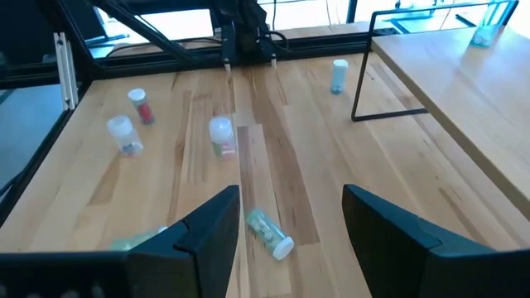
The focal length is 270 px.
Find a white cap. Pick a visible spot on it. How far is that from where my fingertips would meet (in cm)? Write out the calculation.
Where the fingertips would meet: at (297, 195), depth: about 10.9 cm
White cap: at (284, 247), depth: about 29.6 cm
Ahead = object depth - fingertip depth = 29.6 - 10.9 = 18.7 cm
Right of the fingertips: about 0.4 cm
Down from the fingertips: about 9.0 cm
Total distance = sqrt(ahead^2 + right^2 + down^2) = sqrt(18.7^2 + 0.4^2 + 9.0^2) = 20.8 cm
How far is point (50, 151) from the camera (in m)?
0.435
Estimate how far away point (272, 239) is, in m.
0.307
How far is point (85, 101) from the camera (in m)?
0.535
